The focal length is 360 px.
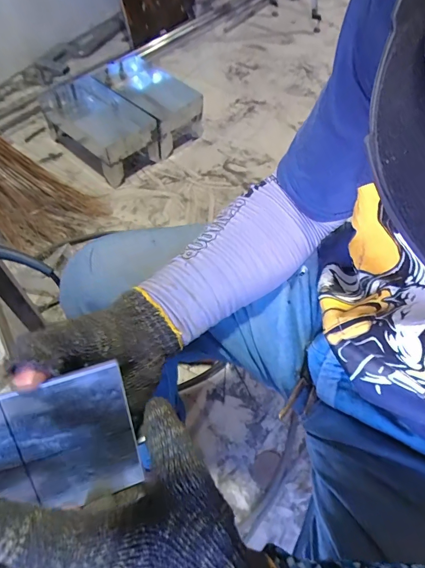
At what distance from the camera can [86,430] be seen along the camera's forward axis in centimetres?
24.5

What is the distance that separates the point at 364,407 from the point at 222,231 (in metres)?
0.217

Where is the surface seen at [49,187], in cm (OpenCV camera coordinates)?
(-50.0, -29.6, 111.2)

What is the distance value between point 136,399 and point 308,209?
236 mm

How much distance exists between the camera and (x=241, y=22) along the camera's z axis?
2112 millimetres

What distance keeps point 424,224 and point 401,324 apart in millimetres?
148

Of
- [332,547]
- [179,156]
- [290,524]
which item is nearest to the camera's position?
[332,547]

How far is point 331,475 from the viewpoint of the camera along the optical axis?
13.26 inches

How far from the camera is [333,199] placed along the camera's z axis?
0.330 meters

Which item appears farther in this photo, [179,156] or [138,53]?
[138,53]

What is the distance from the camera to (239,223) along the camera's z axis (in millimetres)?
357

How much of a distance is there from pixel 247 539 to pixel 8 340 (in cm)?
64.6

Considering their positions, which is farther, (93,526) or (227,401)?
(227,401)

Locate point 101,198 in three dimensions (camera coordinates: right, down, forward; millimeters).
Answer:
(-371, -288, 1216)

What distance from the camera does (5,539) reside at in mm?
164

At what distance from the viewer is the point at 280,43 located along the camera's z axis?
74.26 inches

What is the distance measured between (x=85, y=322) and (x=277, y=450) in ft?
2.350

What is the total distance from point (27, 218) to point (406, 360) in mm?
1122

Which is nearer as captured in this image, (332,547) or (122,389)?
(122,389)

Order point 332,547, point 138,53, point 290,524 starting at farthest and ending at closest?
1. point 138,53
2. point 290,524
3. point 332,547

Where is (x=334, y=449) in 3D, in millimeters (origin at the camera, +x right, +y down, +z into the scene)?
(117, 158, 343)

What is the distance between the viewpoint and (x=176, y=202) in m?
1.228

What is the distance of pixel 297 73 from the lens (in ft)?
5.574
